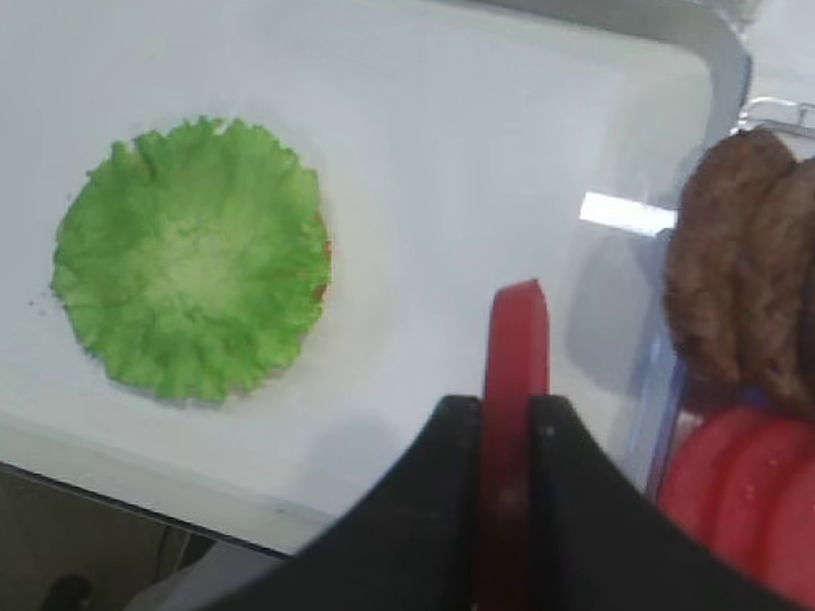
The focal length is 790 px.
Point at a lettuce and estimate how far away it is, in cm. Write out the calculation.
Location: (191, 261)
Edge pixels: (182, 398), (201, 119)
Apparent size = √((201 − 182)² + (398 − 119)²) = 280 px
Physical size ≈ 11.5 cm
Depth = focal length × physical size / apparent size = 790 × 11.5 / 280 = 32.4 cm
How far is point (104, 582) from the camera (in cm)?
120.7
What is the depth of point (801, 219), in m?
0.259
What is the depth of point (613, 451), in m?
0.316
